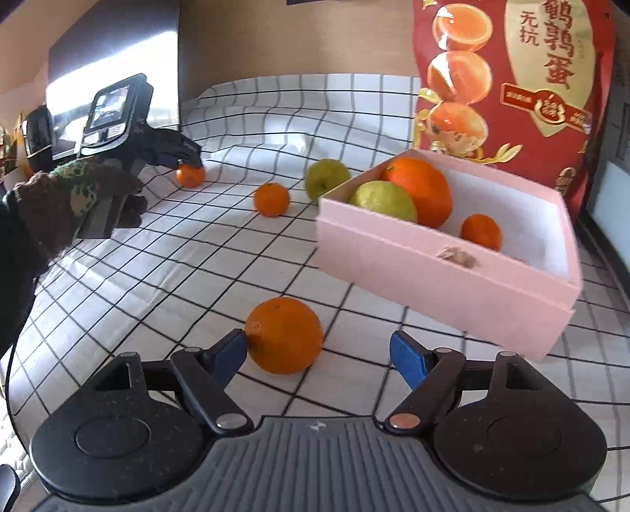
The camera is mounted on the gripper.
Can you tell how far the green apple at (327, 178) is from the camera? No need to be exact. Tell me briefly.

315 millimeters or so.

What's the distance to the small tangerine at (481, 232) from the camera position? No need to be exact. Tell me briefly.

Close to 237 millimeters.

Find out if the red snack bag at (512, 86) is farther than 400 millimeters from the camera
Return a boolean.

false

